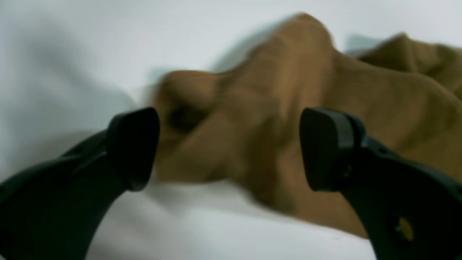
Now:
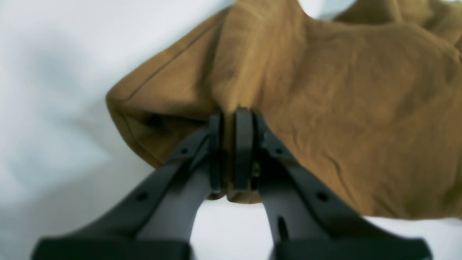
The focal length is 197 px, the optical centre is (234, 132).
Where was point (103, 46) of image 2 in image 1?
[128, 69]
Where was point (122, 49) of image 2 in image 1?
[146, 73]
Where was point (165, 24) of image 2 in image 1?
[188, 54]
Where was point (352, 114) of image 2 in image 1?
hidden
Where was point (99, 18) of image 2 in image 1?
[127, 44]
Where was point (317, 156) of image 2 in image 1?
hidden
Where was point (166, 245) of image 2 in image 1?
on the gripper
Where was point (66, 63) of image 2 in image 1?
[92, 81]
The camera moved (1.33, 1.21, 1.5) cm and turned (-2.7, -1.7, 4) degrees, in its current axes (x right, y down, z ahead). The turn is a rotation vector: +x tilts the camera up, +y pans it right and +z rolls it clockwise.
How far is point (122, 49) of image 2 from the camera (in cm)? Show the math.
In image 1: (146, 73)
Lens distortion: small
Corrected for the turn = (146, 73) rotated by (2.7, 1.7, -4) degrees = (147, 70)
Shift in x = 147 - 122 = 25 px
Pixels from centre = 147 - 234 = -87 px
Depth = (focal length · move right - pixels from centre · move ahead) / shift = (197 · 1.33 - (-87) · 1.5) / 25 = (262.01 - (-130.5)) / 25 = 392.51 / 25 = 15.7 cm
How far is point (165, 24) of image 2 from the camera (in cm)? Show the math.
In image 1: (188, 54)
Lens distortion: small
Corrected for the turn = (188, 54) rotated by (2.7, 1.7, -4) degrees = (188, 47)
Shift in x = 188 - 165 = 23 px
Pixels from centre = 188 - 234 = -46 px
Depth = (focal length · move right - pixels from centre · move ahead) / shift = (197 · 1.33 - (-46) · 1.5) / 23 = (262.01 - (-69)) / 23 = 331.01 / 23 = 14.4 cm
